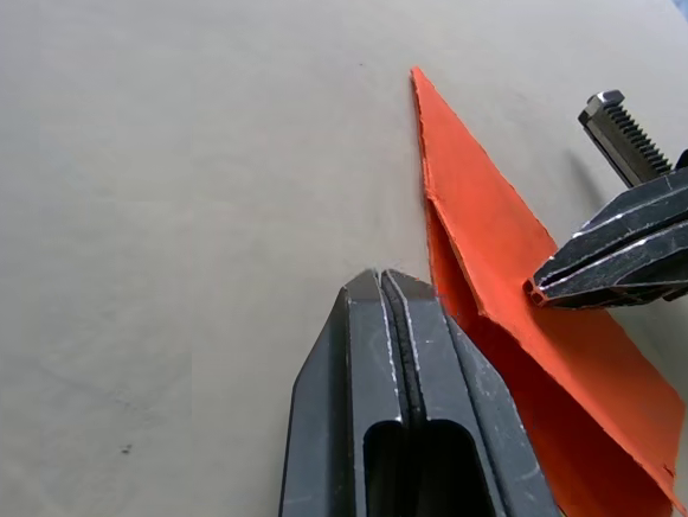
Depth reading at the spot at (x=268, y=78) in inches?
5.1 in
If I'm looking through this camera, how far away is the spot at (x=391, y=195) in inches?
5.1 in
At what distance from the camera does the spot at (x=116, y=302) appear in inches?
3.3 in
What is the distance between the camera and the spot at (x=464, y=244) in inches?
5.2 in
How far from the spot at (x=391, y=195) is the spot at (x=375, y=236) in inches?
0.6 in
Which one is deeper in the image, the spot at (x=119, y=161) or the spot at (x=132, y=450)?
the spot at (x=119, y=161)
